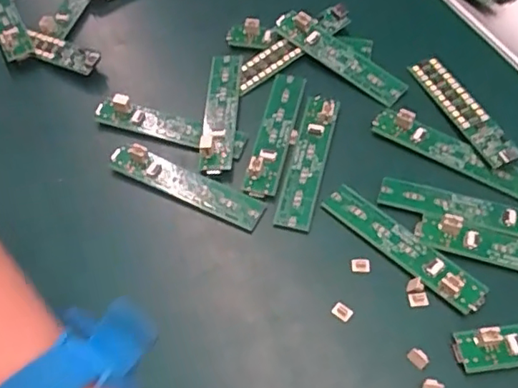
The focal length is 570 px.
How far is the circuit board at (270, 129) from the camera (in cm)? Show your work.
Edges: (290, 75), (256, 198)
Physical span ~ 6.7 cm
Span in pixels = sqrt((290 - 256)**2 + (198 - 75)**2) = 128 px
Distance from the camera = focal length * physical span / span in pixels = 570 * 6.7 / 128 = 29.8 cm
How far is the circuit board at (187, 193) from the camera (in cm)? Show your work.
Edges: (113, 151), (260, 218)
Physical span ~ 8.1 cm
Span in pixels = sqrt((260 - 113)**2 + (218 - 151)**2) = 162 px
Distance from the camera = focal length * physical span / span in pixels = 570 * 8.1 / 162 = 28.5 cm
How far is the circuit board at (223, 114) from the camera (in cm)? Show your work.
Edges: (226, 55), (214, 175)
Physical span ~ 6.5 cm
Span in pixels = sqrt((226 - 214)**2 + (175 - 55)**2) = 121 px
Distance from the camera = focal length * physical span / span in pixels = 570 * 6.5 / 121 = 30.6 cm
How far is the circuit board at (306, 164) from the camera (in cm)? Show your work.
Edges: (322, 96), (289, 229)
Physical span ~ 7.0 cm
Span in pixels = sqrt((322 - 289)**2 + (229 - 96)**2) = 137 px
Distance from the camera = focal length * physical span / span in pixels = 570 * 7.0 / 137 = 29.1 cm
